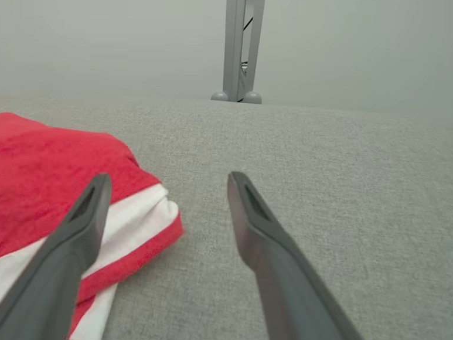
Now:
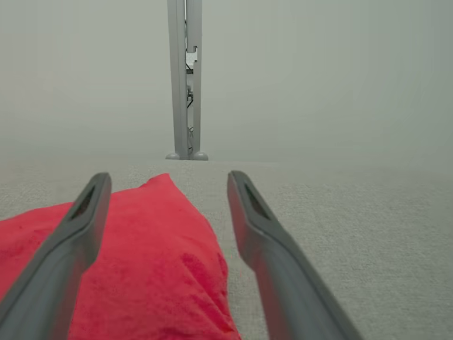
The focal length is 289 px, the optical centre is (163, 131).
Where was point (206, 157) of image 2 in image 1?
[259, 98]
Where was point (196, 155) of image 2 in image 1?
[247, 96]
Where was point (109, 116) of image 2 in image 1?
[149, 46]
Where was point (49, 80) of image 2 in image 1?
out of view
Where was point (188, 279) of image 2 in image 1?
hidden
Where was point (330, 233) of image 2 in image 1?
out of view
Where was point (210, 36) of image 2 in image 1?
out of view
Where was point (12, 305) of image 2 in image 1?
on the gripper
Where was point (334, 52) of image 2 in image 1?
out of view
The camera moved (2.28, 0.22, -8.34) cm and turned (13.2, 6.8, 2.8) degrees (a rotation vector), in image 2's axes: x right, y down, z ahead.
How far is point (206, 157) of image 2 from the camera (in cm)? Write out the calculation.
Match in image 1: (259, 98)
Lens distortion: small
Corrected for the turn = (259, 98) rotated by (-13.2, -6.8, -2.8) degrees = (222, 161)
Parallax in x = 222 - 206 = 16 px
Pixels from centre = 222 - 163 = 59 px
Depth = (focal length * move right - pixels from centre * move ahead) / parallax = (289 * 2.28 - 59 * (-8.34)) / 16 = (658.92 - (-492.06)) / 16 = 1150.98 / 16 = 71.9 cm
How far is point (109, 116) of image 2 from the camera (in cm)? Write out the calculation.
Match in image 1: (149, 46)
Lens distortion: small
Corrected for the turn = (149, 46) rotated by (-13.2, -6.8, -2.8) degrees = (113, 116)
Parallax in x = 113 - 109 = 4 px, too small to triangulate
Depth ≈ 70.7 cm
